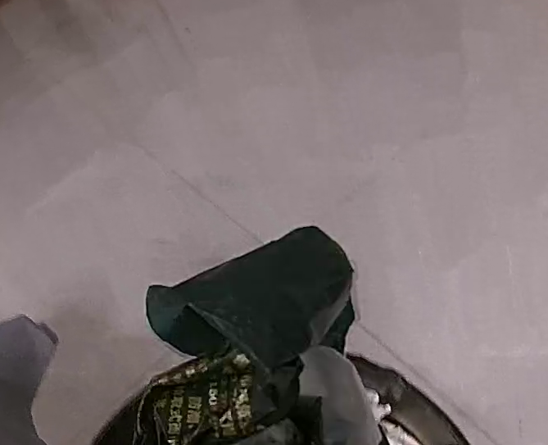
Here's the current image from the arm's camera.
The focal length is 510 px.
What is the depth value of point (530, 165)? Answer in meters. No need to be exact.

Approximately 0.72m.

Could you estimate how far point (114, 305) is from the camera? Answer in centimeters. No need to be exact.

Somewhere near 76cm.

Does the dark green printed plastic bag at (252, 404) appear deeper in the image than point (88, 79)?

No

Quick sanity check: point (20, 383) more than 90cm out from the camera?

No

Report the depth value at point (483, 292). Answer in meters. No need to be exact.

0.60m or so.

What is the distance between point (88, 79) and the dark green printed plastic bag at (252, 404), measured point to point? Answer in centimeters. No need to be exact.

About 141cm, straight-line.

